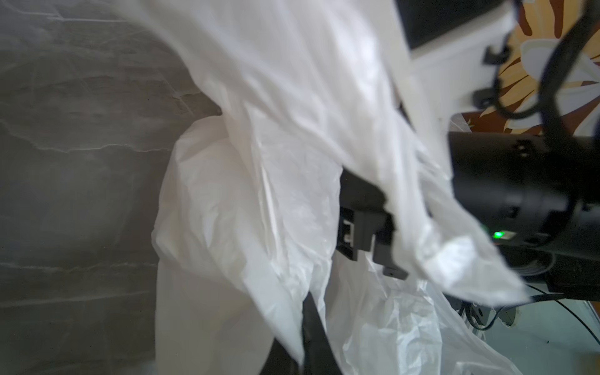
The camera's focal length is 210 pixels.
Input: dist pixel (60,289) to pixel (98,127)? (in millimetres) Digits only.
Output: 104
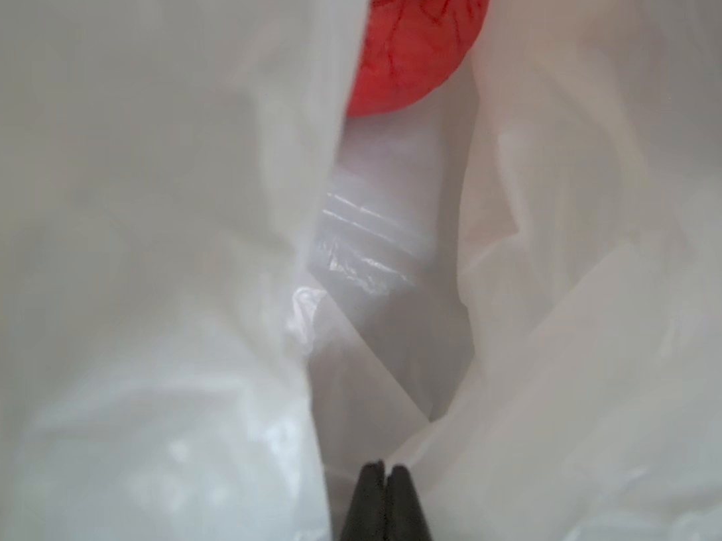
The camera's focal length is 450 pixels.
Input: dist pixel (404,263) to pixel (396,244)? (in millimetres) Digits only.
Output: 7
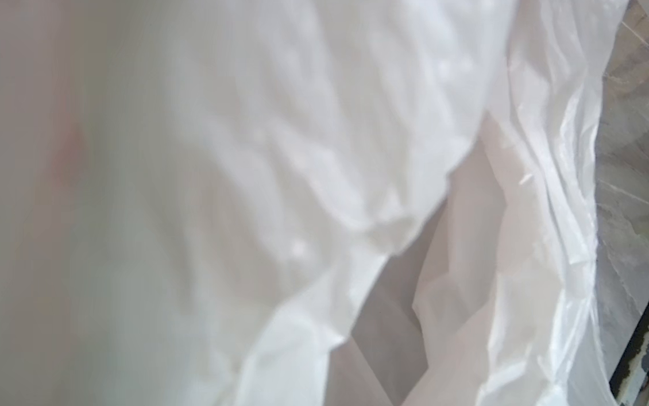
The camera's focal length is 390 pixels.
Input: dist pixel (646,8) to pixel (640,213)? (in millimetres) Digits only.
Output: 401
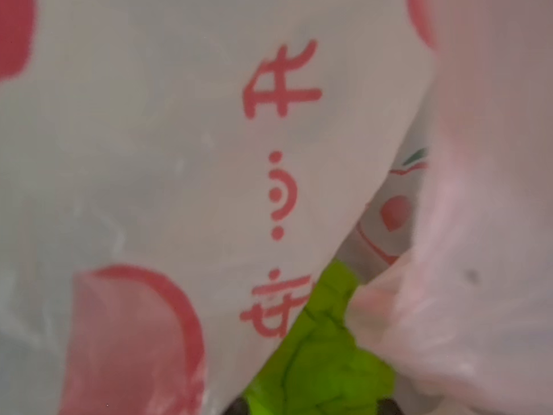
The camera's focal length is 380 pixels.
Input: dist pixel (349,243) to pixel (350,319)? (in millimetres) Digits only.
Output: 31
